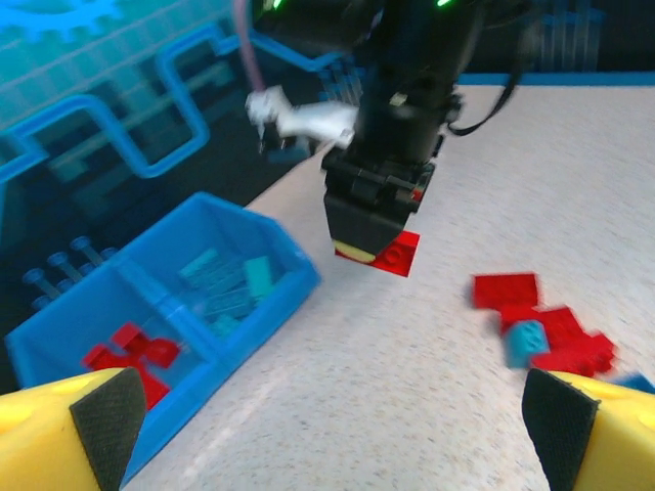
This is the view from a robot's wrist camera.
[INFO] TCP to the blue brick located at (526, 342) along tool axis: 20.8 cm.
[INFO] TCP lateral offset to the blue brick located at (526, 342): 17.1 cm to the right.
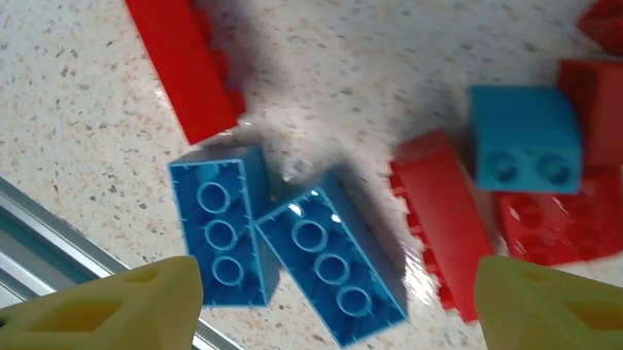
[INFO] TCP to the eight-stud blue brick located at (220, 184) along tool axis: 6.1 cm.
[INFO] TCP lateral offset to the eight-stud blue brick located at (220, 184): 4.4 cm to the left.
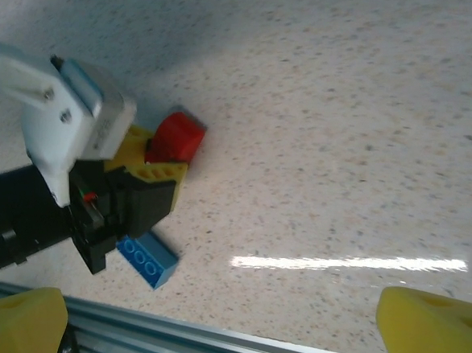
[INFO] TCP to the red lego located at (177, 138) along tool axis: 17.2 cm.
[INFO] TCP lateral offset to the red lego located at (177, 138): 3.2 cm to the left.
